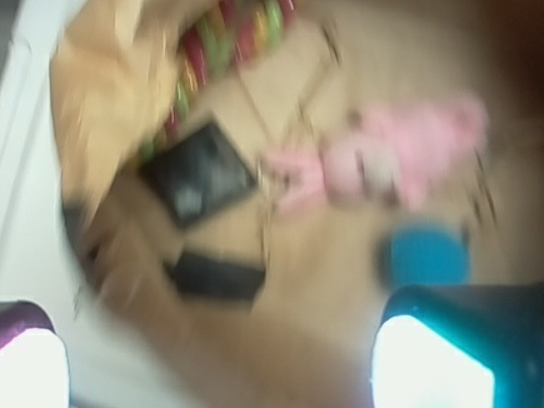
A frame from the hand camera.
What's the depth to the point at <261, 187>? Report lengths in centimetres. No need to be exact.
24 cm.

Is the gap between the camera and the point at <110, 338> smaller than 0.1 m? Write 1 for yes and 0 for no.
0

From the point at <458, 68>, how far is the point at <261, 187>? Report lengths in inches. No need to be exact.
5 in.

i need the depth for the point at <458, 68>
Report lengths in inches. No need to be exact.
10 in.

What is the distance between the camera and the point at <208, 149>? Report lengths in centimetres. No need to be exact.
23 cm.

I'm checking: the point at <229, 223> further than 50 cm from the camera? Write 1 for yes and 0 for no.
0

